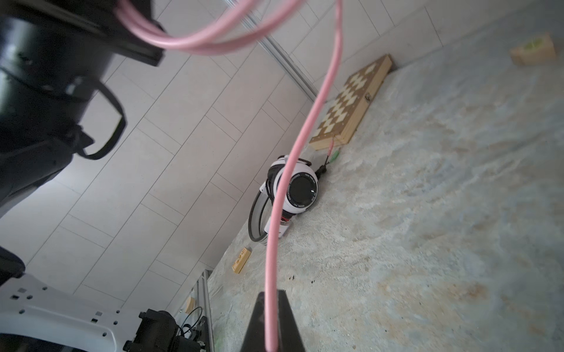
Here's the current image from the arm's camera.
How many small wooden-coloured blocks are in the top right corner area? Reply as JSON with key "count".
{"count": 1}
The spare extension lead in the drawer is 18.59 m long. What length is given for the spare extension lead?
18.59 m
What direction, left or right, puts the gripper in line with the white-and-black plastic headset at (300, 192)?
right
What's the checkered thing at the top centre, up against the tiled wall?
It's a wooden chessboard, apparently folded into a box.
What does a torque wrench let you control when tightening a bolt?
The torque applied to it
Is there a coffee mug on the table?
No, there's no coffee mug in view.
